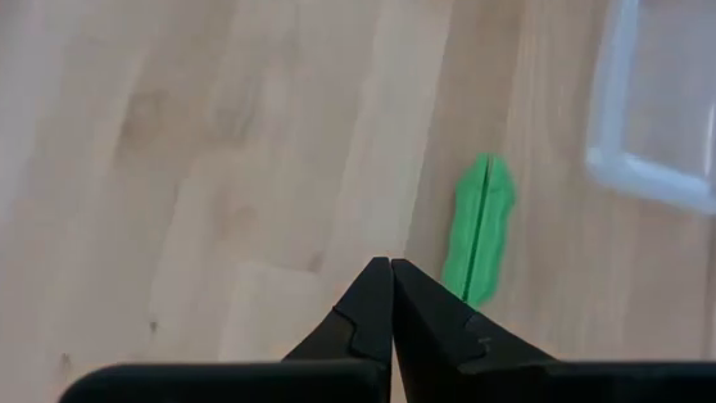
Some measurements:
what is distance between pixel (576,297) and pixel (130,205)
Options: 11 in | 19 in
11 in

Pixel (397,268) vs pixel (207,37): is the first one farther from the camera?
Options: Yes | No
No

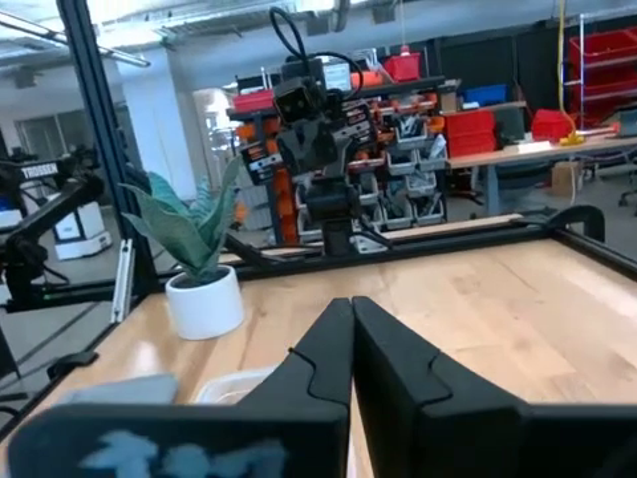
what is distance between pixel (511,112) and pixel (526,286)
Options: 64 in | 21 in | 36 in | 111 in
111 in

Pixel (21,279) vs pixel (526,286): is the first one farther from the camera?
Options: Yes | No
Yes

